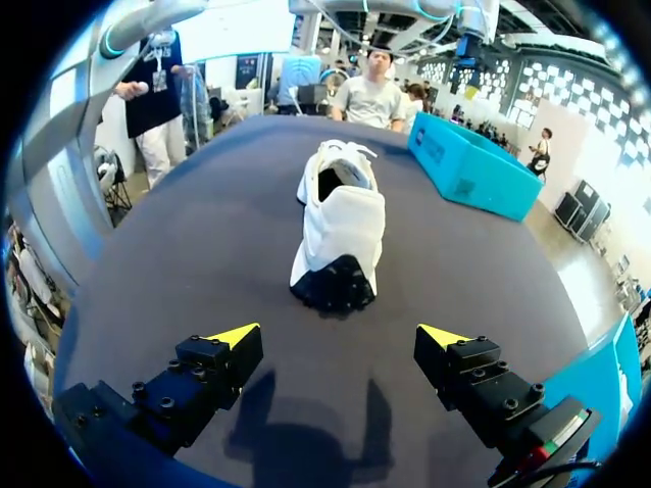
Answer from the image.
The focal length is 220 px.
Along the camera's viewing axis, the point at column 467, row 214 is 385 millimetres out.
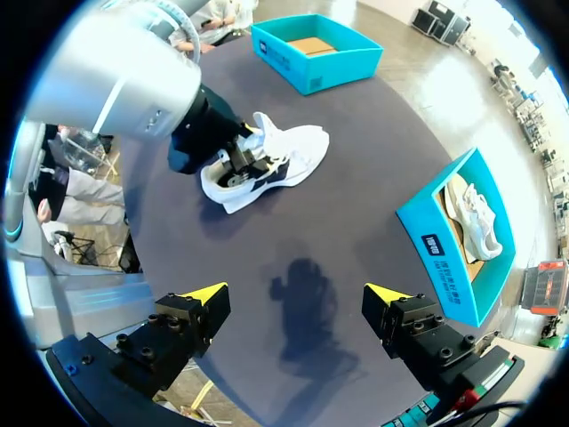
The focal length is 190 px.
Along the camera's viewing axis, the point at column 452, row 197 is 369 millimetres out.
